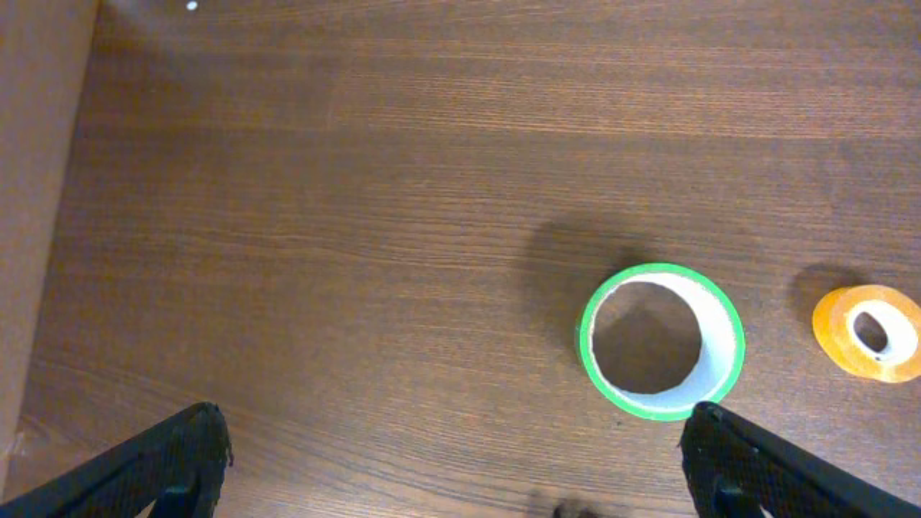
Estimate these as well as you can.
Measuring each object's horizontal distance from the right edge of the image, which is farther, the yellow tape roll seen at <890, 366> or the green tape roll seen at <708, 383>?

the green tape roll

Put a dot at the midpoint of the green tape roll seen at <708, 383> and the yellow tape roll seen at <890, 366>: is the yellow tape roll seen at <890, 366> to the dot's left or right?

right

